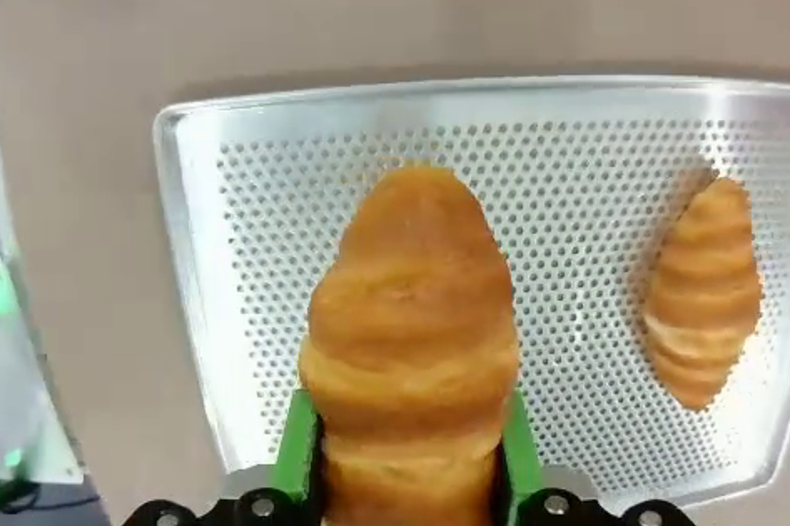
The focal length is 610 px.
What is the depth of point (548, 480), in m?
0.113
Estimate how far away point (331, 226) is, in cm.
32.2
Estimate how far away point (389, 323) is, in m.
0.114
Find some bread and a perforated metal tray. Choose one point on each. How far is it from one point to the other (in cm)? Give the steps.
Bread: at (410, 351), depth ≈ 11.3 cm
Perforated metal tray: at (580, 167), depth ≈ 31.7 cm
Gap in the image plane ≈ 11.5 cm
Depth gap = 31.7 - 11.3 = 20.4 cm
Straight-line distance = √(gap in the image plane² + depth gap²) = √(11.5² + 20.4²) = 23.4 cm
